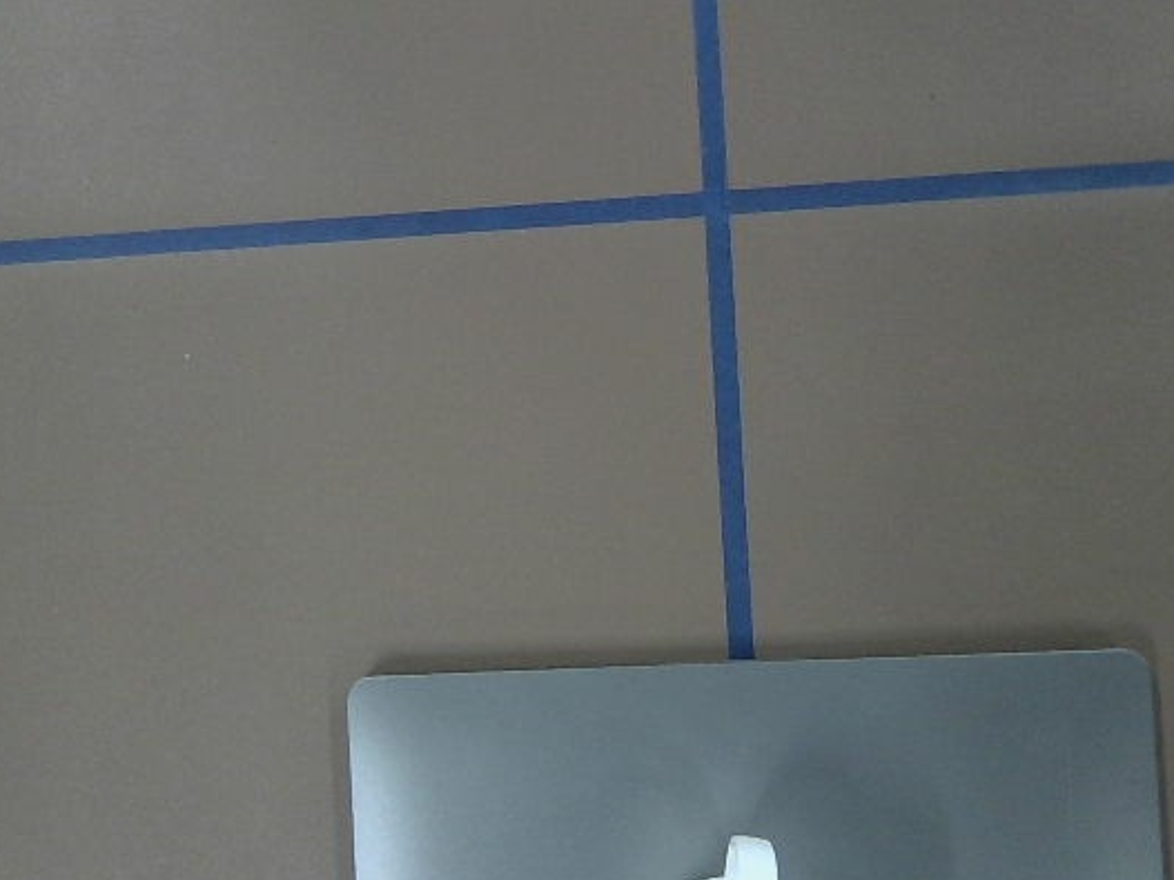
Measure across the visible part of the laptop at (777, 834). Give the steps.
Actual span ≈ 30.4 cm
Edge pixels: (354, 849), (1164, 821)
Apparent span = √((1164 - 354)² + (849 - 821)²) = 810 px
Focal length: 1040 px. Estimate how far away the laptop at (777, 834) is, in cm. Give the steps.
Distance = focal length · actual span / apparent span = 1040 · 30.4 / 810 = 39.0 cm
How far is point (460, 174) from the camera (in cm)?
42.2
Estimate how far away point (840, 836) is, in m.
0.390
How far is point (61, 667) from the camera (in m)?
0.430
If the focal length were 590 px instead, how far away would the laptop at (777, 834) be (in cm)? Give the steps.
Distance = focal length · actual span / apparent span = 590 · 30.4 / 810 = 22.1 cm
